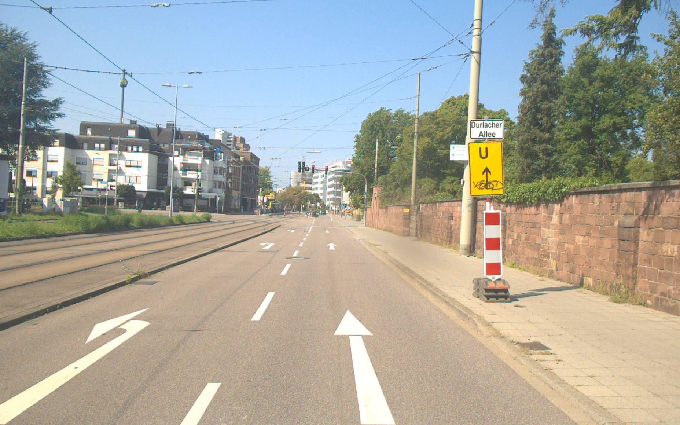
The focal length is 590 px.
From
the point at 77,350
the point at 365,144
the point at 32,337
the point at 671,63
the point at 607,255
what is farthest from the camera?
the point at 365,144

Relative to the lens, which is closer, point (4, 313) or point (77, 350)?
point (77, 350)

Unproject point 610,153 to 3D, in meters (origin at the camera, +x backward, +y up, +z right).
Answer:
(-50.25, 4.82, 23.04)

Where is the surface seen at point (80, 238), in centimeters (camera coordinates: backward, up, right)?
(-2510, -104, -1096)

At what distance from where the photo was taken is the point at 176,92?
4574 centimetres

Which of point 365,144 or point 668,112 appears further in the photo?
point 365,144

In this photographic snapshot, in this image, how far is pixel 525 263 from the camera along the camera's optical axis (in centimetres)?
1555

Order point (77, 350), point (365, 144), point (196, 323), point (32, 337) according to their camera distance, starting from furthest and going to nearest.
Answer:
point (365, 144) > point (196, 323) > point (32, 337) > point (77, 350)

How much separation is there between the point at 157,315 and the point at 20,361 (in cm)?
263

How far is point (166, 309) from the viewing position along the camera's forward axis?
905cm

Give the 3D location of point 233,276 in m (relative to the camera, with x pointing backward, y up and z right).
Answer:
(-13.74, -1.42, -2.46)

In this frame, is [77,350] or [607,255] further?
[607,255]

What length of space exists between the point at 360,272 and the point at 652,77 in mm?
9590

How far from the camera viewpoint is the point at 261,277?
13.6 m

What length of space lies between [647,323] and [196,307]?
254 inches

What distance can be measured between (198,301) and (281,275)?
4180 mm

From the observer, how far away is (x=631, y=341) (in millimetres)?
6893

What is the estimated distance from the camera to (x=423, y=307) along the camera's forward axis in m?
9.61

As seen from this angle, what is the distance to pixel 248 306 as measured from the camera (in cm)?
939

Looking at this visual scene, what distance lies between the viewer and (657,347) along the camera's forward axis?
653cm

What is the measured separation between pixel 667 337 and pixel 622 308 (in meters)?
1.94

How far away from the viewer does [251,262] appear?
1771 centimetres

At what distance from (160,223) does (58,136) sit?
3105 centimetres
